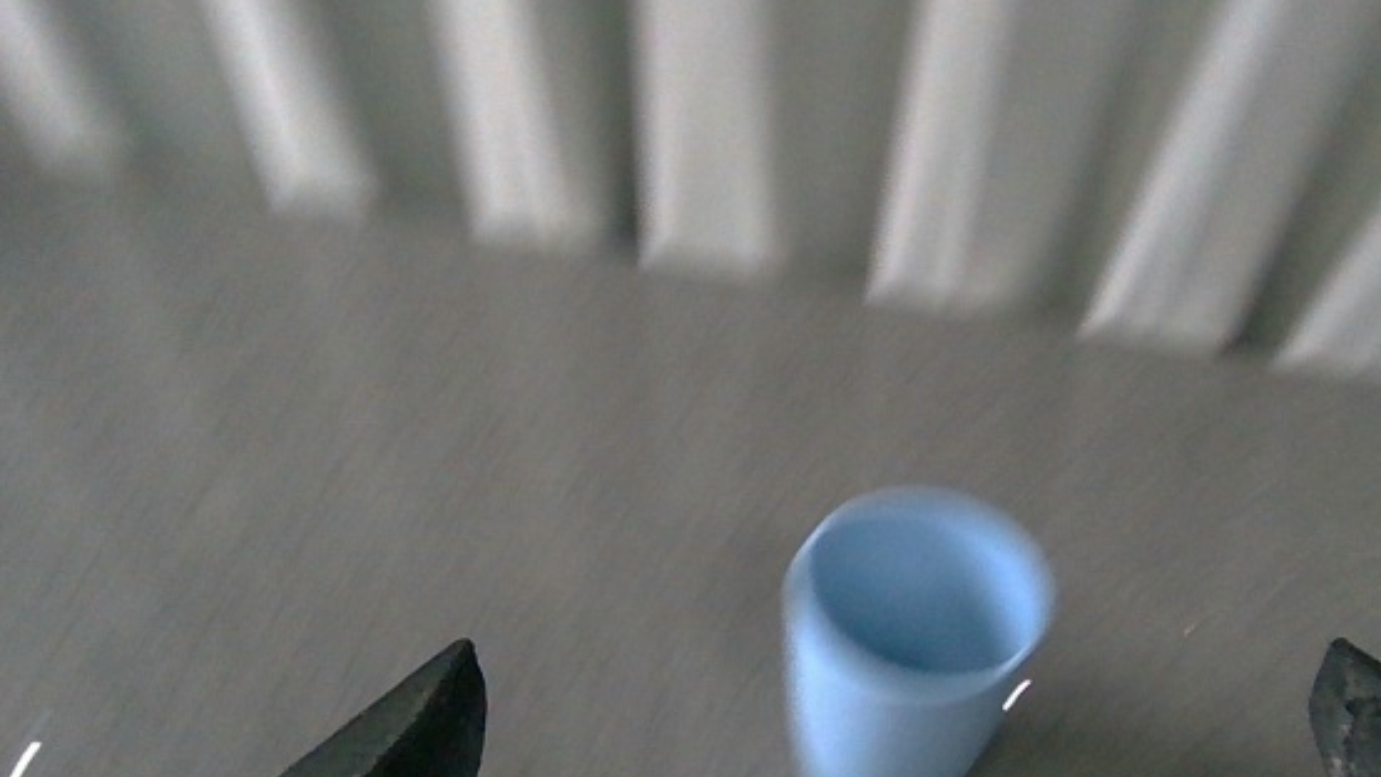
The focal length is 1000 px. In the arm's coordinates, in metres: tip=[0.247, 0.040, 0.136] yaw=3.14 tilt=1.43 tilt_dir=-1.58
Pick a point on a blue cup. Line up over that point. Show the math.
Blue cup: pixel (921, 591)
Going straight down, the gripper lands: below the picture
Error right in the picture ≈ 0.049 m
Error up in the picture ≈ 0.190 m
Picture right, in the arm's axes = (cos(yaw), sin(yaw)) = (cos(3.14), sin(3.14)) = (-1.000, 0.002)
Picture up, in the arm's axes = (-sin(yaw), cos(yaw)) = (-0.002, -1.000)
Move = error right × picture right + error up × picture up = 0.049 × (-1.000, 0.002) + 0.190 × (-0.002, -1.000) = (-0.049, -0.190) m
Target = tip + move = (0.247, 0.040) + (-0.049, -0.190) = (0.198, -0.150) m
Distance to move = √((-0.049)² + (-0.190)²) = 0.196 m
Lined up already (within 0.02 m)? 0.196 ≥ 0.02, so no
